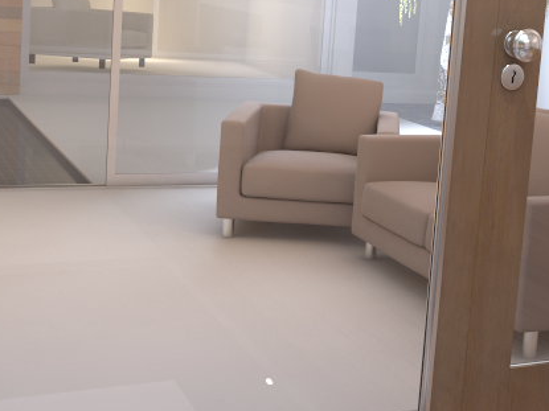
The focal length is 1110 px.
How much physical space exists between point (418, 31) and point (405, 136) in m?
0.23

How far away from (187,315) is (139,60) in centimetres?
52

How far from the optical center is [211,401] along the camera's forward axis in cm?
242

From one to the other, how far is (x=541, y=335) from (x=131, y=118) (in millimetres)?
1095

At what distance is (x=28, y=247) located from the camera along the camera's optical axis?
7.36ft

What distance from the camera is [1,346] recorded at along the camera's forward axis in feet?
7.44

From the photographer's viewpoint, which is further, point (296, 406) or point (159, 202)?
point (296, 406)

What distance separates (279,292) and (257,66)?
475mm

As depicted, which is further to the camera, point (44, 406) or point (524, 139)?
point (524, 139)

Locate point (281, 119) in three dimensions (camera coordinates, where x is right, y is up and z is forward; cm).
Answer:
(2, 17, 233)

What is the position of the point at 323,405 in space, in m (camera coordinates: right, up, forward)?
(0.12, -0.43, 2.50)

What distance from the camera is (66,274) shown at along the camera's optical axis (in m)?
2.27

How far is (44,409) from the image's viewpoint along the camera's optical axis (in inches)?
91.2

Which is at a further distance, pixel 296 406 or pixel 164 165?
pixel 296 406

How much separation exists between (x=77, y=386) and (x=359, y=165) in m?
0.68

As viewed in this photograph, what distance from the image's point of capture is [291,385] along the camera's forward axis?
2.46 metres

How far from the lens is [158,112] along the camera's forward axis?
2.26m

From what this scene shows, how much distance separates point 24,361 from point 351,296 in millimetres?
637

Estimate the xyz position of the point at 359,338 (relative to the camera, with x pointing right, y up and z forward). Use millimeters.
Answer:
(197, -293, 2491)

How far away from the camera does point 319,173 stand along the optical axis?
238 cm

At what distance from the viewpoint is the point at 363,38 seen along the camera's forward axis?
2.35 meters
